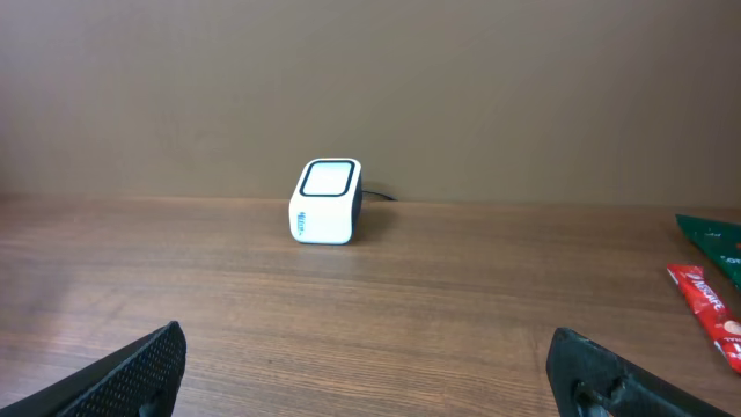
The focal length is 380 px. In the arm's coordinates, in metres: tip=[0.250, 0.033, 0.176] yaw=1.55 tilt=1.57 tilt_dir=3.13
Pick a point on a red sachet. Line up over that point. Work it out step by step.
Red sachet: at (711, 312)
Where the gripper would land: below the image
Offset right in the image ~ 0.306 m
Offset up in the image ~ 0.204 m
Image right, in the arm's axes = (cos(yaw), sin(yaw)) = (cos(1.55), sin(1.55)) = (0.021, 1.000)
Image up, in the arm's axes = (-sin(yaw), cos(yaw)) = (-1.000, 0.021)
Move = offset right * image right + offset up * image up = 0.306 * (0.021, 1.000) + 0.204 * (-1.000, 0.021) = (-0.198, 0.310) m
Goal = tip + move = (0.250, 0.033) + (-0.198, 0.310) = (0.052, 0.343) m
Length of the move = sqrt((-0.198)**2 + 0.310**2) = 0.368 m
Already lined up (within 0.02 m)? 0.368 >= 0.02, so no
